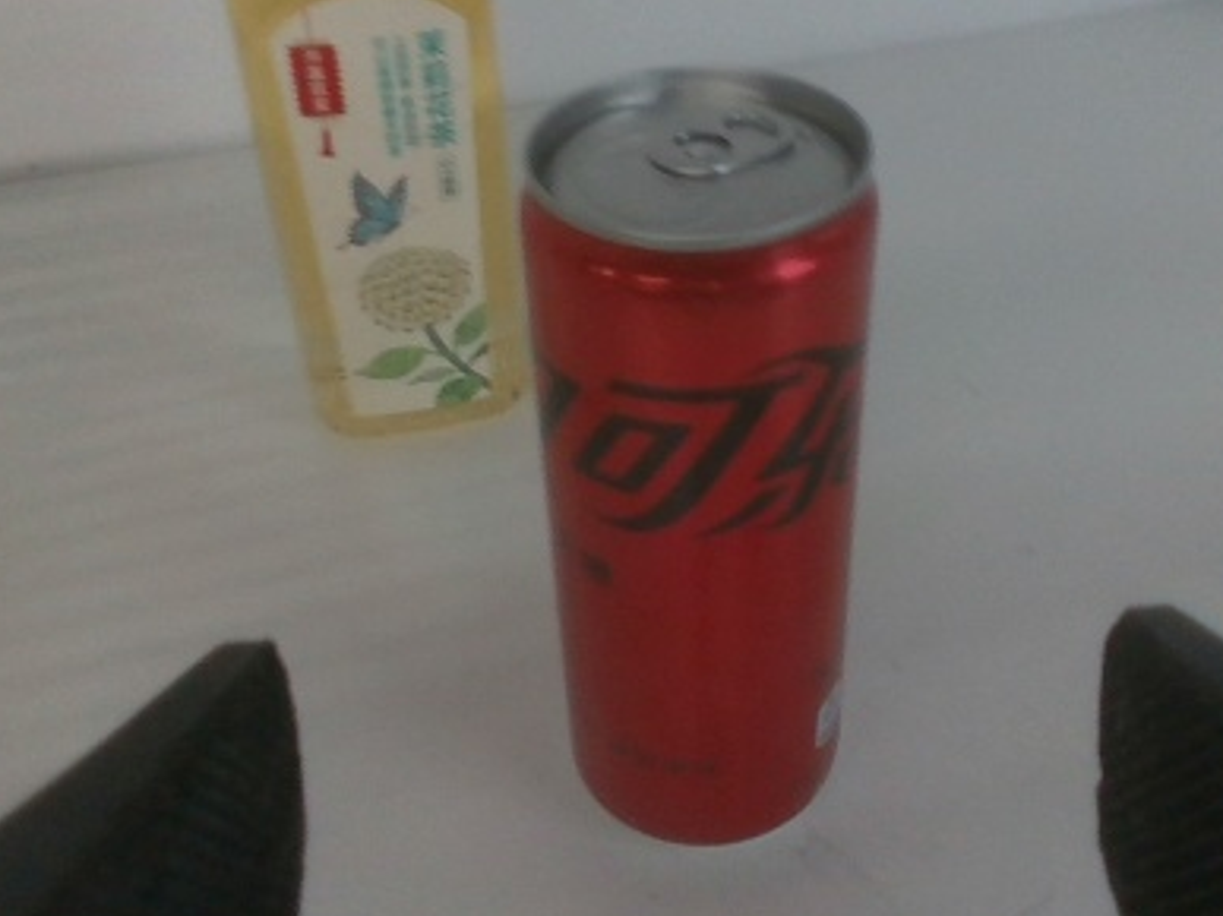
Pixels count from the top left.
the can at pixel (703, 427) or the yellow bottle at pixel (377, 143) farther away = the yellow bottle
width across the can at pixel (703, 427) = 5 cm
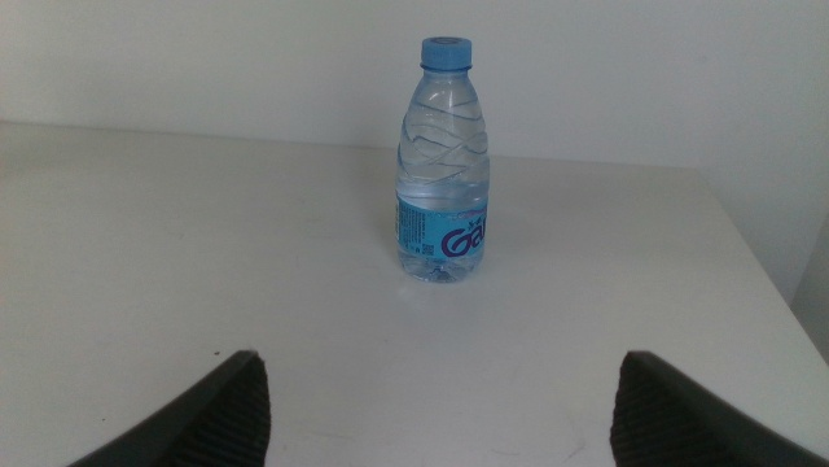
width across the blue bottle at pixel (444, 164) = 6 cm
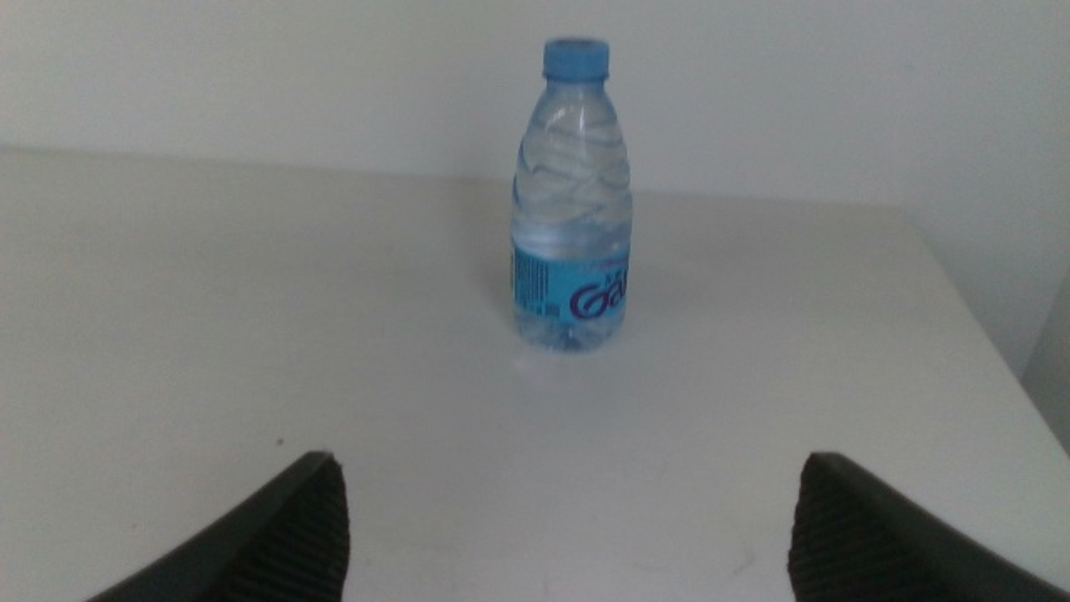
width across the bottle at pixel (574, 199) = 6 cm
